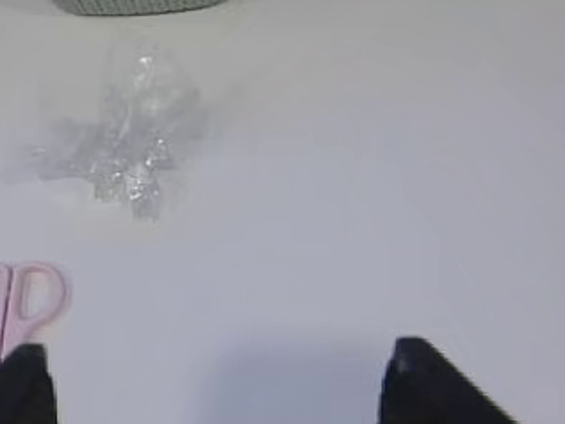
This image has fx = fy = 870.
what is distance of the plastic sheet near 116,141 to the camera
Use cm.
47.4 cm
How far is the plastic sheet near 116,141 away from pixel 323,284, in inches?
5.5 in
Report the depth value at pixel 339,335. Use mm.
419 mm
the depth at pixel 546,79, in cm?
48.9 cm
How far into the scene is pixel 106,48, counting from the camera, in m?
0.508 m
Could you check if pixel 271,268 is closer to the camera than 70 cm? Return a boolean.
True
